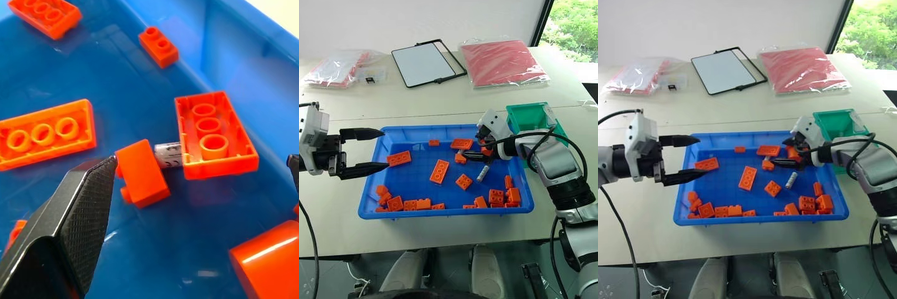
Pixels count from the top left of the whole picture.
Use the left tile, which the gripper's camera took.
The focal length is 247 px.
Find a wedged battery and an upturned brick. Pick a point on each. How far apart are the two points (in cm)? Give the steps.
Wedged battery: at (167, 155), depth ≈ 13.8 cm
Upturned brick: at (213, 136), depth ≈ 12.3 cm
Gap in the image plane ≈ 2.5 cm
Depth gap = 13.8 - 12.3 = 1.5 cm
Straight-line distance = sqrt(gap in the image plane^2 + depth gap^2) = sqrt(2.5^2 + 1.5^2) = 2.9 cm
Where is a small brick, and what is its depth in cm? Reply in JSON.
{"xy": [142, 174], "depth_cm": 13.0}
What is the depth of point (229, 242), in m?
0.125
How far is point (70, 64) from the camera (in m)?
0.194
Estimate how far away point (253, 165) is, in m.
0.115
